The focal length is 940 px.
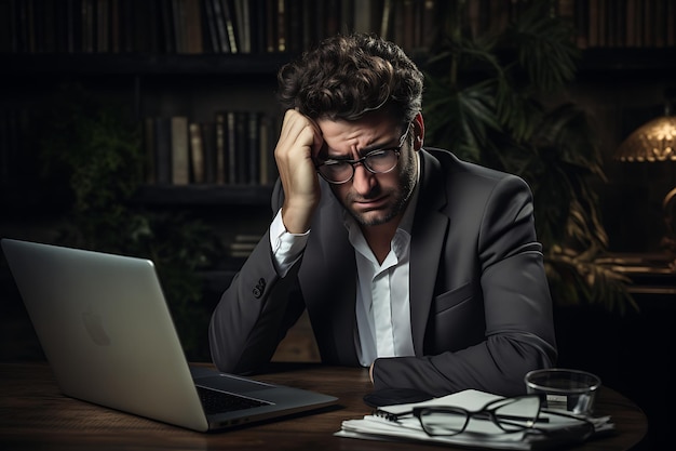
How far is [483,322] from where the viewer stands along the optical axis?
1.88 meters

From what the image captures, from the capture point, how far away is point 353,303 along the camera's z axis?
6.31ft

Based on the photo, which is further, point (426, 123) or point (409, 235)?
point (426, 123)

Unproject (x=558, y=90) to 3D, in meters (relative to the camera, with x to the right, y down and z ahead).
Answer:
(0.78, -0.48, 3.32)

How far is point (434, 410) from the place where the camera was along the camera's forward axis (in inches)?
47.0

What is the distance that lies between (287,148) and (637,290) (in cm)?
193

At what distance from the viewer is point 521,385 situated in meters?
1.54

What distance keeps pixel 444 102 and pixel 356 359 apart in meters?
1.51

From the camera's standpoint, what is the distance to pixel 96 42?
12.4 feet

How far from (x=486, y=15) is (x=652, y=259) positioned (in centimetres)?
111

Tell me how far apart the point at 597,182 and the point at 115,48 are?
6.62 ft

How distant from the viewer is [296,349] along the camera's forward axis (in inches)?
140

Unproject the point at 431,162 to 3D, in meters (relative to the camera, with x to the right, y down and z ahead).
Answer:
(0.20, -0.13, 1.98)

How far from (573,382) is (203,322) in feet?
8.21

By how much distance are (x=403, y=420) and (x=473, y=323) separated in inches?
25.2

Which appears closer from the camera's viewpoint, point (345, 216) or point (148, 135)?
point (345, 216)

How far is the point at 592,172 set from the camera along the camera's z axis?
130 inches

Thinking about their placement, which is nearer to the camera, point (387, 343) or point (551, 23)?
point (387, 343)

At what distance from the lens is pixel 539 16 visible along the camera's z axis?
10.9 feet

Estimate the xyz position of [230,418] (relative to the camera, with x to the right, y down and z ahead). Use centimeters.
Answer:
(-15, 26, 129)

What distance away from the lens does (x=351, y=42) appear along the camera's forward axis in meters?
1.92
